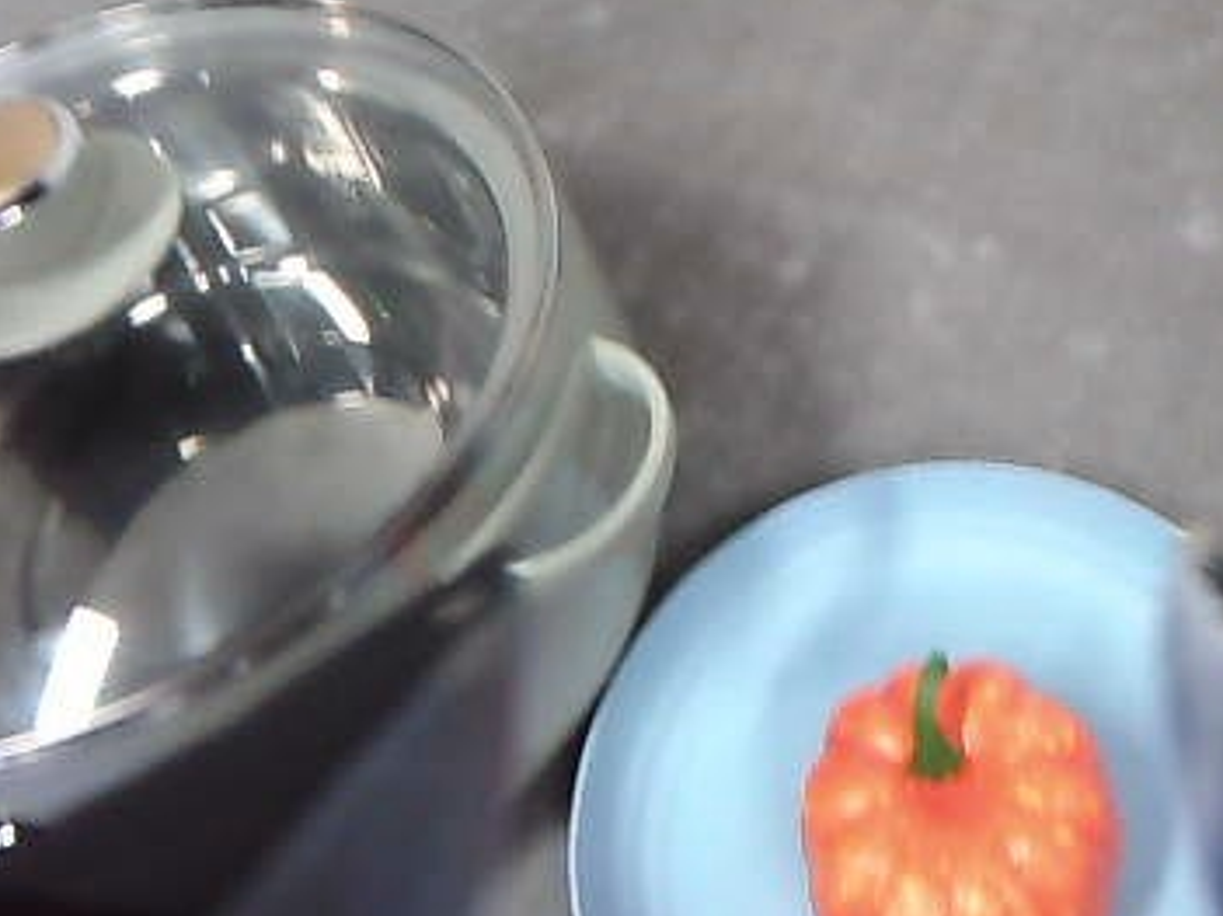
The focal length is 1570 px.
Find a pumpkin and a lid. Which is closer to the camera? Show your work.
Pumpkin: at (963, 827), depth ≈ 36.6 cm
Lid: at (193, 433), depth ≈ 51.8 cm
Compare the depths: 36.6 < 51.8
Closer: pumpkin
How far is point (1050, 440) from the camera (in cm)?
49.8
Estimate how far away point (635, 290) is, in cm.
55.9
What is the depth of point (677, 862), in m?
0.423
